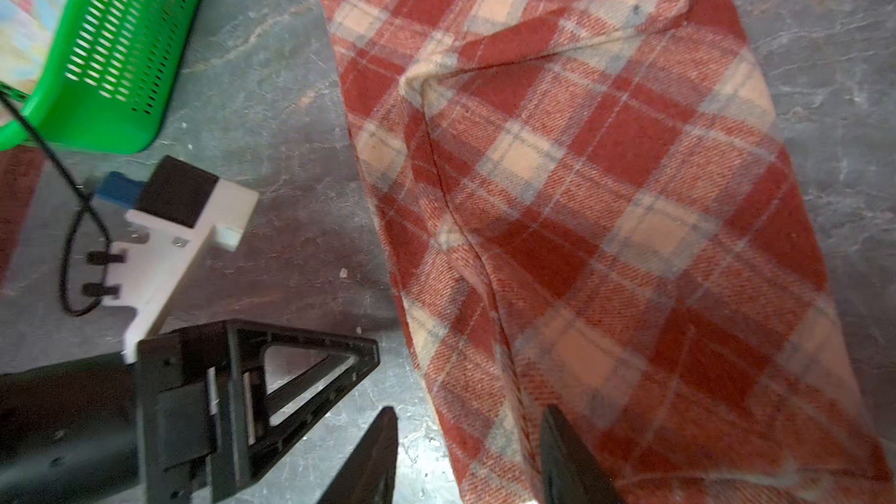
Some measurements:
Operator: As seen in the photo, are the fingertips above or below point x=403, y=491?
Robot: above
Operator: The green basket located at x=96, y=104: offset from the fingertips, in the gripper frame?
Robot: left 32.8 centimetres, up 5.3 centimetres and forward 25.7 centimetres
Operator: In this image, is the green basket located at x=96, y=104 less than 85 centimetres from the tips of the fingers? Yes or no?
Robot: yes
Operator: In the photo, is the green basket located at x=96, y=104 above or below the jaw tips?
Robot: above
